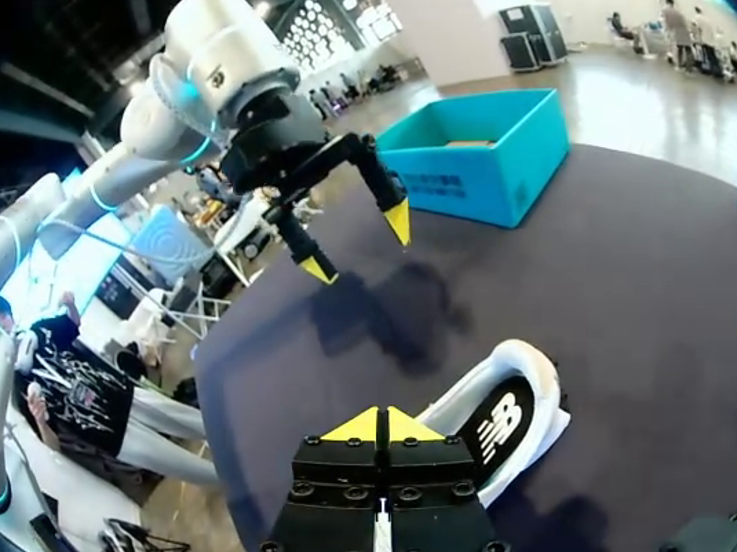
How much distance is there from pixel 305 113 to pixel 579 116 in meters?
3.27

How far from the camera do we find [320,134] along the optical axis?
0.23m

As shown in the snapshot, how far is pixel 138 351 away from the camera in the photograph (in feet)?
8.94

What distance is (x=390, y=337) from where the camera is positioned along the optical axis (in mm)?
396

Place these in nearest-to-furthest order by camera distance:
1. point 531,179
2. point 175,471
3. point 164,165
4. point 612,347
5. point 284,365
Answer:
point 612,347 → point 164,165 → point 531,179 → point 284,365 → point 175,471

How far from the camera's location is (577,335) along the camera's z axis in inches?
9.95

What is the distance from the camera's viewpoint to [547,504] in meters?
0.16

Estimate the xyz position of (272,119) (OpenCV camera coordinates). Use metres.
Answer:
(-0.080, -0.130, 0.204)

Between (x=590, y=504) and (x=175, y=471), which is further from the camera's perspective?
(x=175, y=471)

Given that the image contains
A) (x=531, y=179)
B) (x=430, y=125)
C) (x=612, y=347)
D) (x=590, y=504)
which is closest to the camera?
(x=590, y=504)

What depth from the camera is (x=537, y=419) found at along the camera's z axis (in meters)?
0.15

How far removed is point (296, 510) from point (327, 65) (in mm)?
7762

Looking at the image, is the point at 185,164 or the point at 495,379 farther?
the point at 185,164

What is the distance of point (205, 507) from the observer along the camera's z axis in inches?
47.23

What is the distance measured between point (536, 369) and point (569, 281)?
0.679ft

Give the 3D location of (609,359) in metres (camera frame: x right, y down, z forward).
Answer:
(0.248, 0.081, 0.213)

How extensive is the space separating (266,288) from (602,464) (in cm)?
74.9

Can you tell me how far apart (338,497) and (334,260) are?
0.57 metres

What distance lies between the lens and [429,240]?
498mm

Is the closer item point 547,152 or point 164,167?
point 164,167

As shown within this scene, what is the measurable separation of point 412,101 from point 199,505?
6.31m

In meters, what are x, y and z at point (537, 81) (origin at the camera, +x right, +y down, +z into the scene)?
(2.549, -3.139, 3.208)

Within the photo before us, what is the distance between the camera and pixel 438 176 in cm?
45.2
